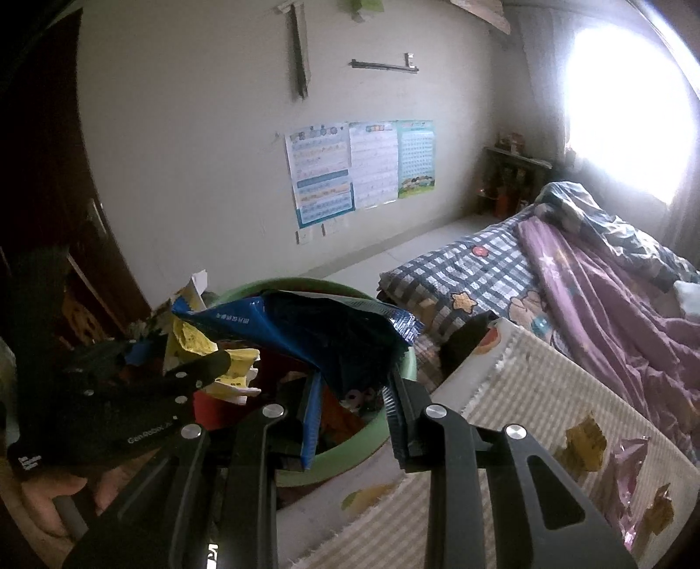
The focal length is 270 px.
[request] Given 40 centimetres, is pixel (x=302, y=503) nearer the camera than that?
[reply] Yes.
[request] Estimate the true distance between pixel (x=302, y=503) and pixel (x=172, y=166). Measure in cm. Just the number.
[reply] 131.2
[request] Which of pixel (x=317, y=98) and pixel (x=457, y=116) is at the greater distance from the camera?
[reply] pixel (x=457, y=116)
[request] Is pixel (x=172, y=166) in excess of 56 centimetres from the lens?
[reply] Yes.
[request] distance from camera to pixel (x=461, y=208)? Measure in cm. Just the number.
[reply] 229.6
